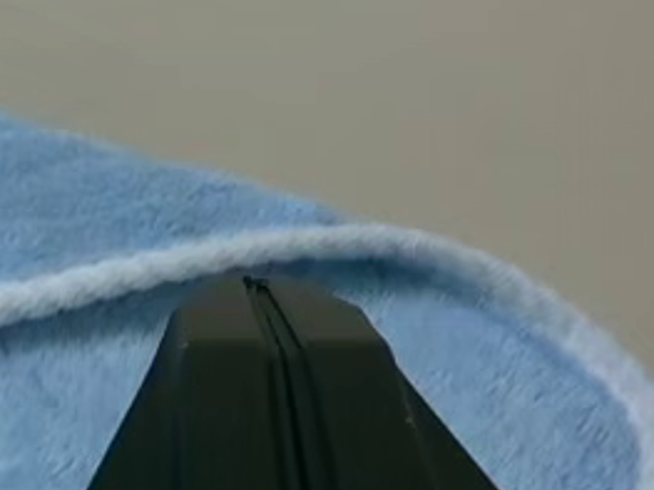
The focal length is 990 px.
The distance from the camera to pixel (436,486) comes out to 2.7 in.
Depth-wise, pixel (414,312) exceeds pixel (351,434) by 3.4 in.
Between pixel (128,421) and pixel (93,259), the one that comes first in depth is pixel (128,421).
The camera sees pixel (545,361) at a depth of 6.1 in.
The estimated depth of pixel (267,245) from the camera is 5.9 in.
